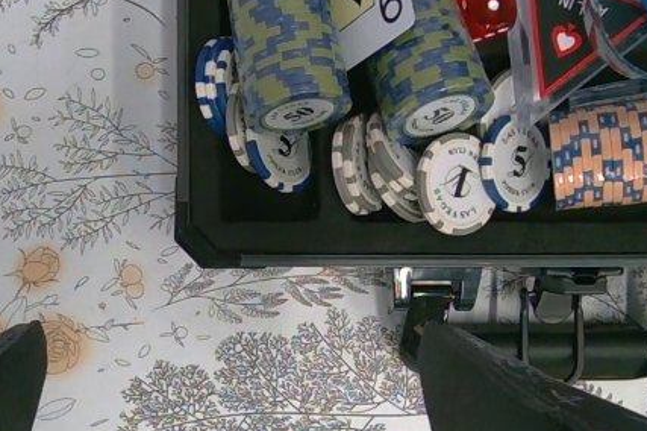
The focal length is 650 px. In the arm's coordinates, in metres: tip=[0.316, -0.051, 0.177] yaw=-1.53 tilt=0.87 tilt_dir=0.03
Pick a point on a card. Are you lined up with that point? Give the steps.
Card: at (373, 17)
Where the gripper would land if lowered straight down: (238, 295)
Offset right in the picture: about 0.049 m
Offset up in the picture: about 0.105 m
Picture right, in the arm's axes = (cos(yaw), sin(yaw)) = (cos(-1.53), sin(-1.53)) = (0.041, -0.999)
Picture up, in the arm's axes = (-sin(yaw), cos(yaw)) = (0.999, 0.041)
Move = offset right * picture right + offset up * picture up = 0.049 * (0.041, -0.999) + 0.105 * (0.999, 0.041) = (0.107, -0.045) m
Goal = tip + move = (0.316, -0.051) + (0.107, -0.045) = (0.423, -0.096) m
Distance to move = sqrt(0.107^2 + (-0.045)^2) = 0.116 m
Lined up (within 0.02 m)? 0.116 >= 0.02, so no
